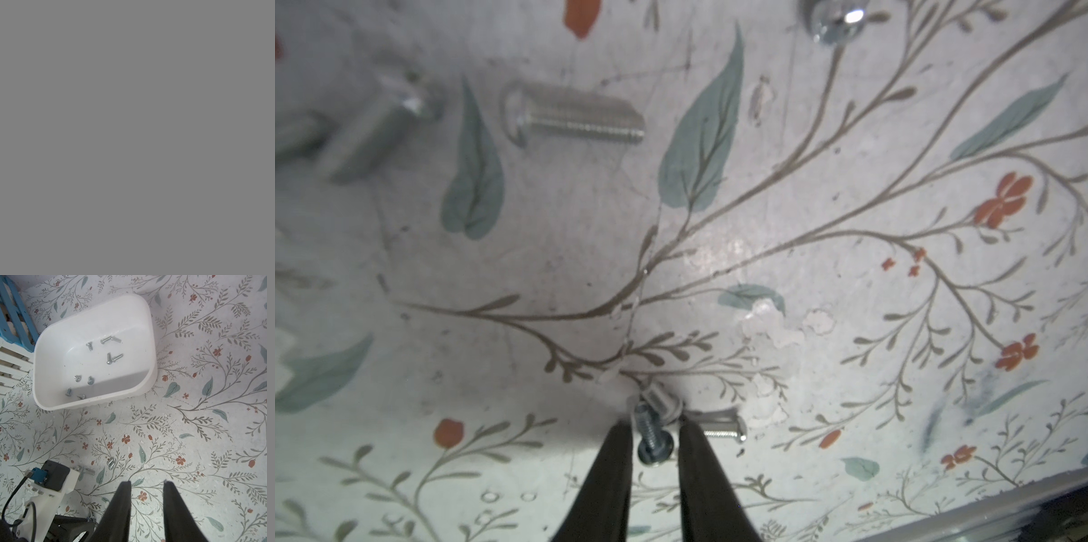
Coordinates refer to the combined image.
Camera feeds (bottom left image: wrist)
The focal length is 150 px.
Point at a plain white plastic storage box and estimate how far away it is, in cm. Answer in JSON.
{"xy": [152, 344], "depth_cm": 22.6}
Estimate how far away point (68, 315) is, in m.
0.39
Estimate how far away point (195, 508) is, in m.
0.24
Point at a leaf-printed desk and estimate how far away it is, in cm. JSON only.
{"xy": [235, 436], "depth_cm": 23.3}
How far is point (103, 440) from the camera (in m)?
0.30
